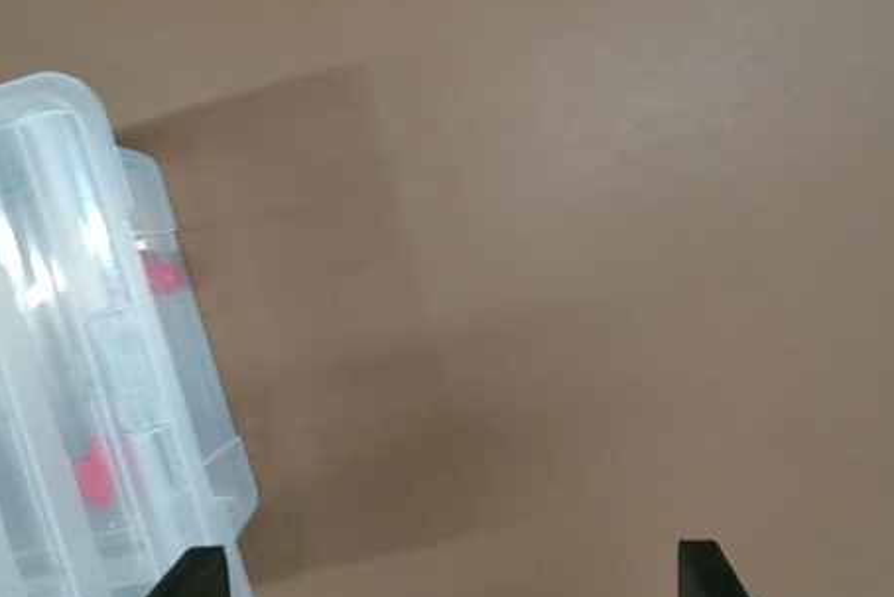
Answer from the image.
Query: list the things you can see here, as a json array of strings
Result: ["clear plastic container", "pinkish-red items seen through the container", "brown surface", "two black gripper tips"]
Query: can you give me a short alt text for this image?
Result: a translucent plastic box casting a soft shadow on a brown surface, seen from above a gripper.
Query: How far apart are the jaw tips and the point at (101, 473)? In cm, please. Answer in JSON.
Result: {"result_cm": 42.5}
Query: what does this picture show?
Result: a clear plastic container with some pinkish-red bits visible through it sits at the left of a plain brown surface, with two dark gripper tips at the bottom edge.
